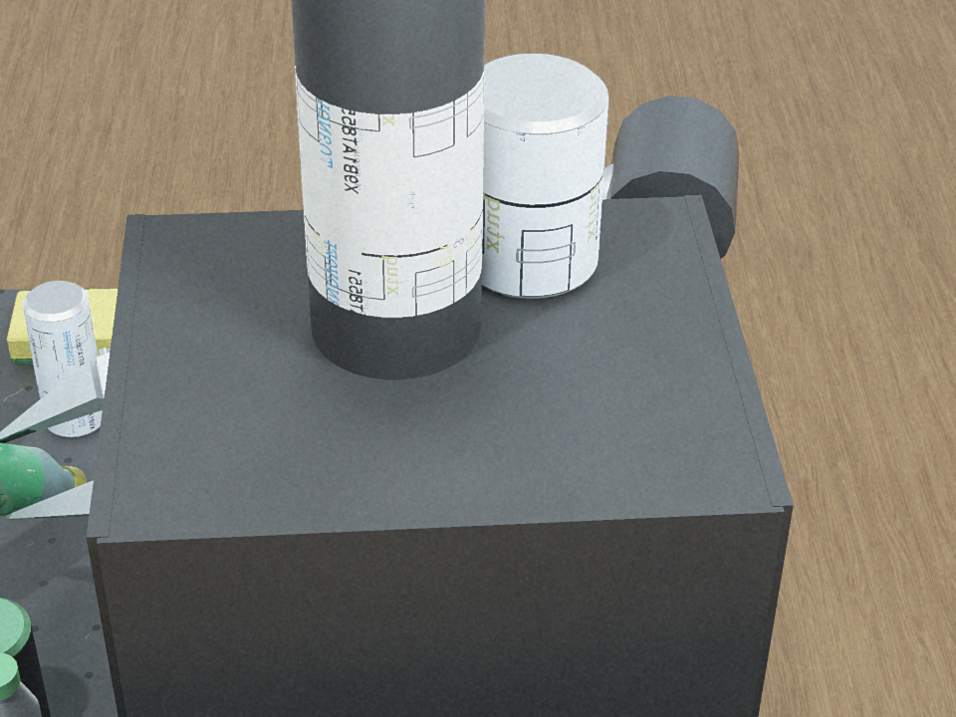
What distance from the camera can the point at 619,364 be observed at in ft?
3.04

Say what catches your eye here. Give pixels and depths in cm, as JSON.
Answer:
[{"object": "bottle", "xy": [32, 477], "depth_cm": 135.1}]

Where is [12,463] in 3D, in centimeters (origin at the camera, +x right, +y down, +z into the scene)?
(-33.9, 7.6, 133.4)

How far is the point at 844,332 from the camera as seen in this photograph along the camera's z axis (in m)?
3.12

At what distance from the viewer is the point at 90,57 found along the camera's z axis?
149.36 inches

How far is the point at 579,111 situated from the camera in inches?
35.70

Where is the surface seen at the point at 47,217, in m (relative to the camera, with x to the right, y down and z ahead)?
(-0.787, -0.258, 3.351)

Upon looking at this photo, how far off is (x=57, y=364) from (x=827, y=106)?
96.81 inches

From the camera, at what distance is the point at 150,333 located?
3.097ft

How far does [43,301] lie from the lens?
4.899ft

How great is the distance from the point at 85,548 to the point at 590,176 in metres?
0.69

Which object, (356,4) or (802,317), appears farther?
(802,317)

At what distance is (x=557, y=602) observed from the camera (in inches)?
34.45

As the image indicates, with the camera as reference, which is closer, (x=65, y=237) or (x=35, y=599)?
(x=35, y=599)

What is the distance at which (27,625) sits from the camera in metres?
1.24

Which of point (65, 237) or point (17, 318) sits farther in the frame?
point (65, 237)

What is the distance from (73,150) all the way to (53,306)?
2.11 meters

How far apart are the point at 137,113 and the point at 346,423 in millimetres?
2852
